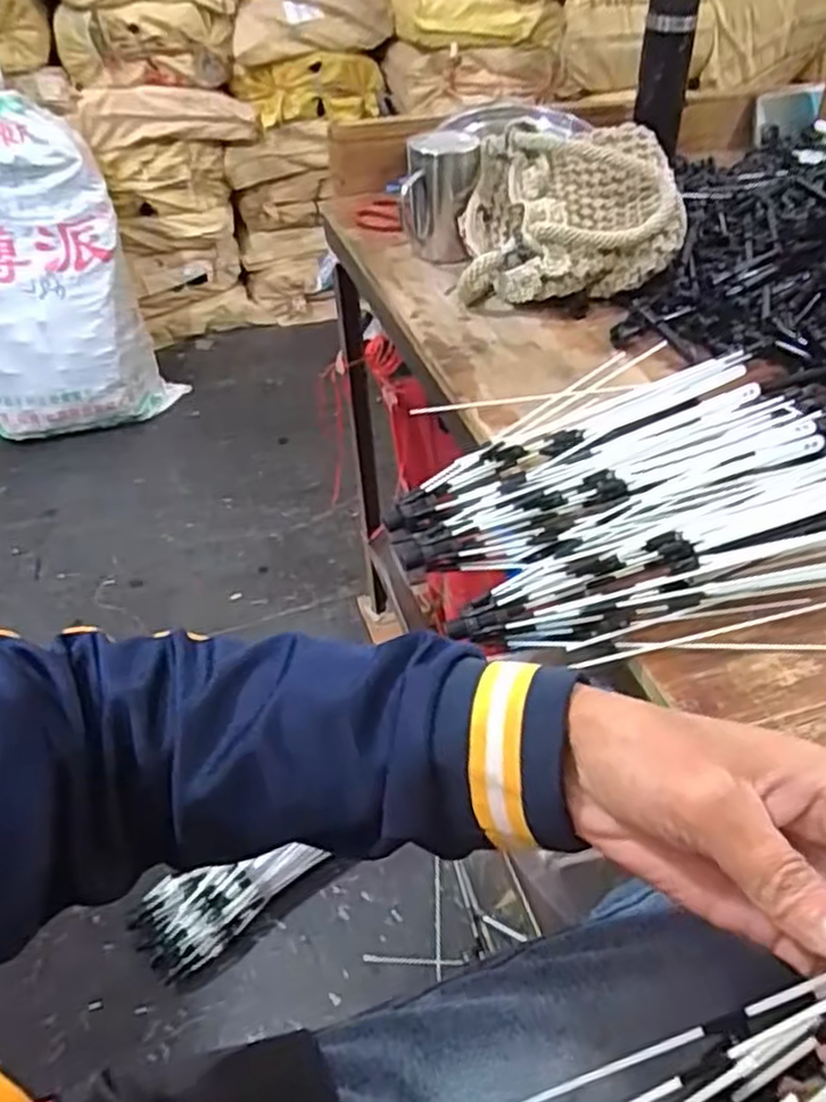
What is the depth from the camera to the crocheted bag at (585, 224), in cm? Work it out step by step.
Opposite edges: (460, 220), (686, 219)
Actual size parallel to the image plane ~ 23.8 cm
Apparent size = sqrt((686 - 460)**2 + (220 - 219)**2) = 226 px
Focal length ~ 800 px
Depth = focal length * actual size / apparent size = 800 * 23.8 / 226 = 84.2 cm
